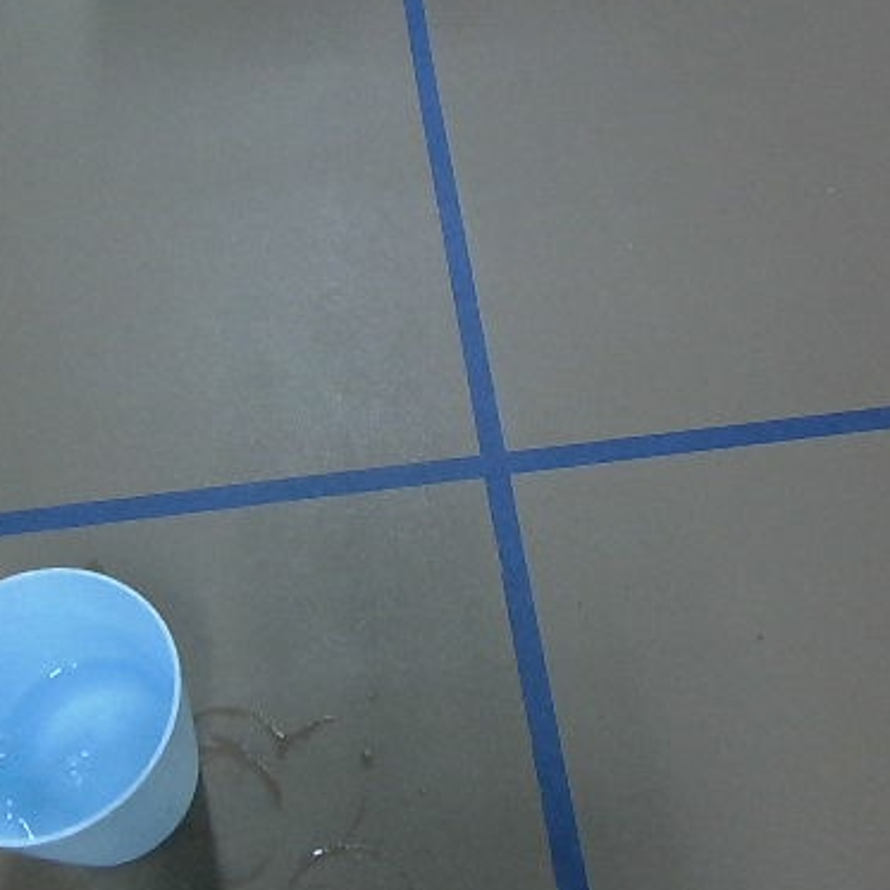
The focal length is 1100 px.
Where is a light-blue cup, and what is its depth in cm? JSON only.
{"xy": [41, 733], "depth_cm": 36.2}
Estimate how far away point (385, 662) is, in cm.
39.1
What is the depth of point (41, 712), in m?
0.36
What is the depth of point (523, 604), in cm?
40.2
